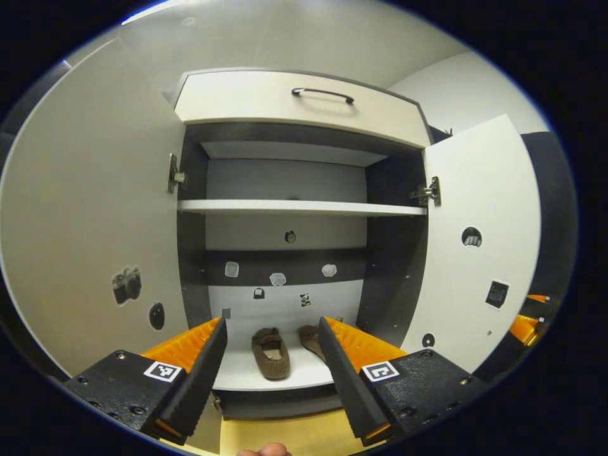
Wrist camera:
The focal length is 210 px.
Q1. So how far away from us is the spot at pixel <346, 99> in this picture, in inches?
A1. Somewhere near 11.4 in.

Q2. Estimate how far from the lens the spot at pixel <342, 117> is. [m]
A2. Roughly 0.296 m.

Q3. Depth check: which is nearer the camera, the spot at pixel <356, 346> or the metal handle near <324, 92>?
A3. The spot at pixel <356, 346> is closest.

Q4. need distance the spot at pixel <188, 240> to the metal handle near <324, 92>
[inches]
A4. Around 15.3 in, point to point.

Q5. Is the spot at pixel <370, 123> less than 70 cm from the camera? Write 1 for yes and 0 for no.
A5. 1

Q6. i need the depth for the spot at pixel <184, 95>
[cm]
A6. 22.5 cm.

